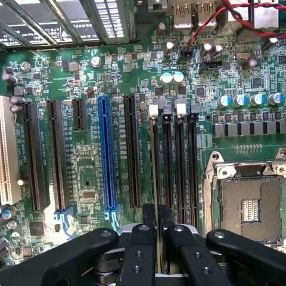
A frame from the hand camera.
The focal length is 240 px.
The estimated depth of the CPU socket @ 251,205 from the camera is 0.198 m.
The green motherboard @ 85,78 is at a depth of 0.193 m.
Comparing how far point 215,249 and point 161,22 are from the camera, the farther is point 161,22.
Along the optical axis, point 276,71 is offset behind point 95,242 by 0.098 m.
Point 188,51 appears at a camera distance of 0.172 m.
Point 152,9 appears at a camera distance of 0.164 m.
The range from the camera to point 27,215 is 0.200 m.
